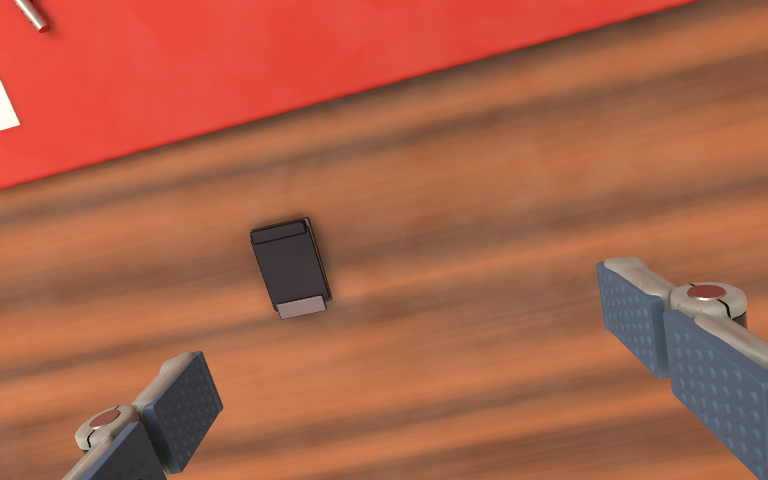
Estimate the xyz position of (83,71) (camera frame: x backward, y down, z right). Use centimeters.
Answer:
(-23.8, -8.3, -14.8)

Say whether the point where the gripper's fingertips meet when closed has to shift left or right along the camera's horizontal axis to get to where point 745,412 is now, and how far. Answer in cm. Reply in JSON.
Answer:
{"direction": "right", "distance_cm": 6.6}

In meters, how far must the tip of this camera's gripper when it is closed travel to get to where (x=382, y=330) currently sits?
0.112

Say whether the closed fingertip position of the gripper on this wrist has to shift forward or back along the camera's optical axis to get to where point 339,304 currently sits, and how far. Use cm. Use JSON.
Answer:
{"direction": "forward", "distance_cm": 10.7}

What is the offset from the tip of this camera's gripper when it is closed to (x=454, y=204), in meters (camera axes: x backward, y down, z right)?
(-0.089, -0.053, 0.032)

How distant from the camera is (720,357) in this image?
3.91 inches

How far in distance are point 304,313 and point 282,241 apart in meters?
0.043

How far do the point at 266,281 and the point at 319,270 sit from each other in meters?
0.030

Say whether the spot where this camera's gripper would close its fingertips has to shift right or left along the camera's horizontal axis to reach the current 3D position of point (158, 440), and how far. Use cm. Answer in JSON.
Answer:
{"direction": "left", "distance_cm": 7.2}

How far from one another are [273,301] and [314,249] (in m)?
0.039

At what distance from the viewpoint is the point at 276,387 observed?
0.956 feet

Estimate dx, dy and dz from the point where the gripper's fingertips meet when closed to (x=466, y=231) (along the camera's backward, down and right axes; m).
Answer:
(-0.093, -0.039, 0.039)

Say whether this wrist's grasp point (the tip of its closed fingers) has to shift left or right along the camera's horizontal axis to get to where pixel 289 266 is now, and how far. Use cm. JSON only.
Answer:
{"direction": "left", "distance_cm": 5.7}

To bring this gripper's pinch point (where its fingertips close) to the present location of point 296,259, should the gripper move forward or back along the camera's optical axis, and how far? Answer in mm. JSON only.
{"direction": "forward", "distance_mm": 93}

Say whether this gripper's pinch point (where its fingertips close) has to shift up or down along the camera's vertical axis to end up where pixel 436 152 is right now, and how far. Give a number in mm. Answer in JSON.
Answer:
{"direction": "up", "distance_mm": 80}

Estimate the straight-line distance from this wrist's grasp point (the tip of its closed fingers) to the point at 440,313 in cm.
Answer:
11.0

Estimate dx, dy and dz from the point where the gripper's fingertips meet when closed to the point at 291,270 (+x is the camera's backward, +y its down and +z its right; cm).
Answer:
(-9.5, -1.8, -5.6)

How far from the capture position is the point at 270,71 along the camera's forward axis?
235mm

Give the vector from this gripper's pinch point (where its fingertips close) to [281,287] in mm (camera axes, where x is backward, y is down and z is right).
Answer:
(-99, -8, -62)

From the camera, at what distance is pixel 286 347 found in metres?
0.284
